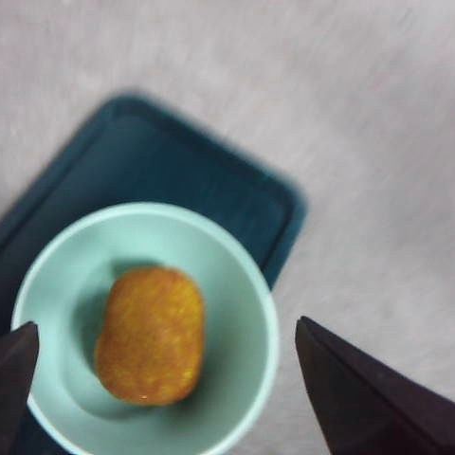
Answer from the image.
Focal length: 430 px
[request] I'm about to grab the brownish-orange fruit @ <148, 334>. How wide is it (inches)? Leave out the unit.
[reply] 2.1
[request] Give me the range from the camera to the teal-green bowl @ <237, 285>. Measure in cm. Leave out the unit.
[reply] 22.9
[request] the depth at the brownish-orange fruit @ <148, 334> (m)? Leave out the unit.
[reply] 0.208
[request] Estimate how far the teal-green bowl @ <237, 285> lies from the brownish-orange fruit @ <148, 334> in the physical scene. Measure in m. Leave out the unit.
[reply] 0.055
